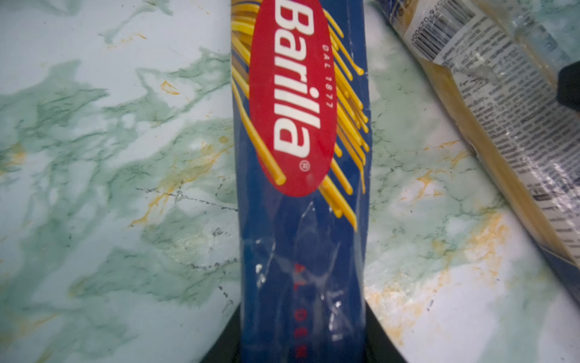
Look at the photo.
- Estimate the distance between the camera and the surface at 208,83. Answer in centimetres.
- 12.6 centimetres.
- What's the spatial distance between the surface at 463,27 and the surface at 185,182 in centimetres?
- 17.5 centimetres
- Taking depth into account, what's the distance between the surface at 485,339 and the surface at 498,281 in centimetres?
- ~3.2 centimetres
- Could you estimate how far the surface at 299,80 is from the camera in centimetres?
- Its depth is about 7.6 centimetres.
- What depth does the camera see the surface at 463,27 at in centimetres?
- 11.2 centimetres or so.
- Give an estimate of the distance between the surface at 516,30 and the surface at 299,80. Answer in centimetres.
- Estimated: 12.9 centimetres.
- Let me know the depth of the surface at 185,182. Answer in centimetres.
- Its depth is about 11.4 centimetres.
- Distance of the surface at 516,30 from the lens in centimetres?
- It's 11.0 centimetres away.
